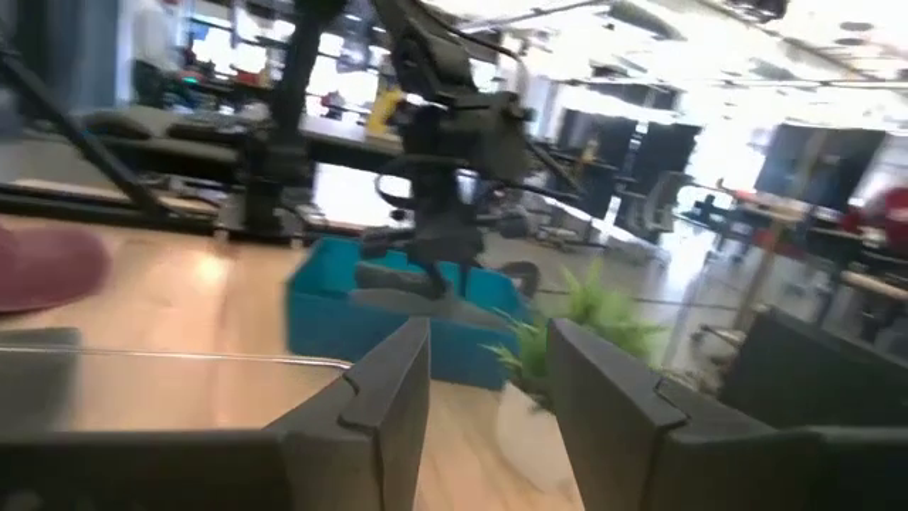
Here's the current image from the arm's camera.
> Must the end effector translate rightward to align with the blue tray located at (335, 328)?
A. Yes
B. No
B. No
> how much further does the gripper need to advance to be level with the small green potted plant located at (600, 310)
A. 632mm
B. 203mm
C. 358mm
B. 203mm
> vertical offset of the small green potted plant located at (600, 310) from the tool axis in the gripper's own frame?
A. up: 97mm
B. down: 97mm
B. down: 97mm
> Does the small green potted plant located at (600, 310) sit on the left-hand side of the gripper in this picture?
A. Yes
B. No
B. No
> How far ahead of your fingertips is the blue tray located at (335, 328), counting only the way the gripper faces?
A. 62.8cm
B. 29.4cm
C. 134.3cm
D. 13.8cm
B. 29.4cm
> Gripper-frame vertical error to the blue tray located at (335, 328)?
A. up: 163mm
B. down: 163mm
B. down: 163mm
